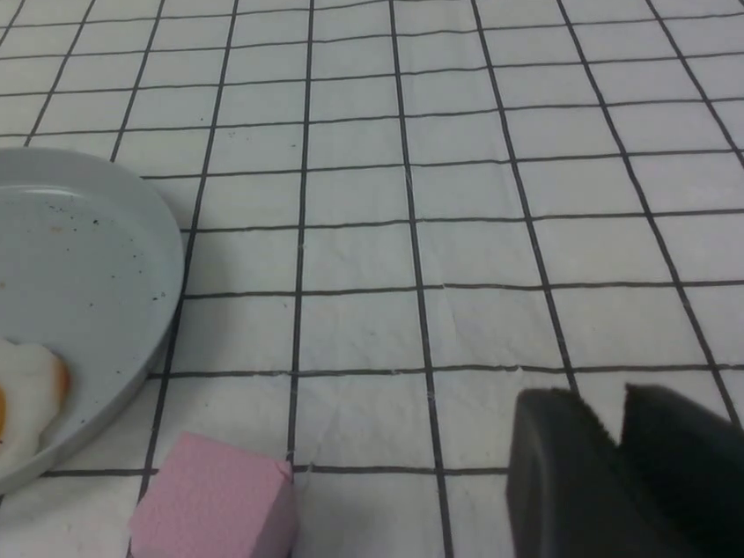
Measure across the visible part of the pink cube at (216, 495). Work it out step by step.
True size ≈ 4.3 cm
Edge pixels: (143, 495), (296, 495)
Size in pixels = 296 - 143 = 153 px
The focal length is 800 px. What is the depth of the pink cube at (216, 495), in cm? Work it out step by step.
Depth = focal length * true size / size in pixels = 800 * 4.3 / 153 = 22.5 cm
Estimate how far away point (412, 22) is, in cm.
46.2
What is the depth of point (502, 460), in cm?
25.3
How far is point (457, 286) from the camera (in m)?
0.310
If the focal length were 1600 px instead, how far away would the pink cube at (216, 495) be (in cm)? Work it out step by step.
Depth = focal length * true size / size in pixels = 1600 * 4.3 / 153 = 45.0 cm
